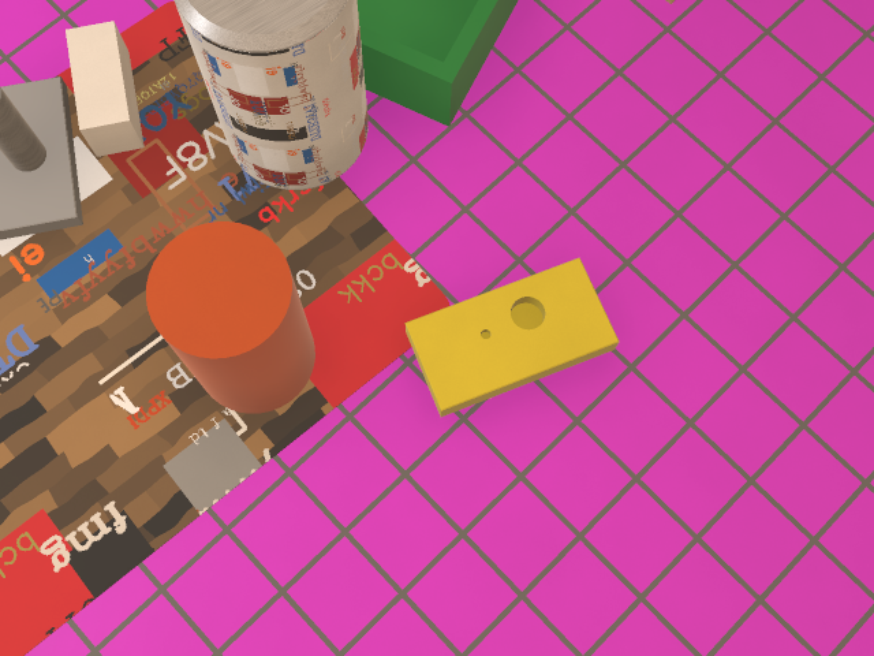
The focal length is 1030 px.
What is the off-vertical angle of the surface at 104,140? 0°
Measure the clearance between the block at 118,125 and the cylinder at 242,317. 8.9 centimetres
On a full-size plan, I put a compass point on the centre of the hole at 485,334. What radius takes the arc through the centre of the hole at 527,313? 2.1 centimetres
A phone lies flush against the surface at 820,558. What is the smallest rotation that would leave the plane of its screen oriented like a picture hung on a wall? 90°
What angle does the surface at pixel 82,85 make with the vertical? 90°
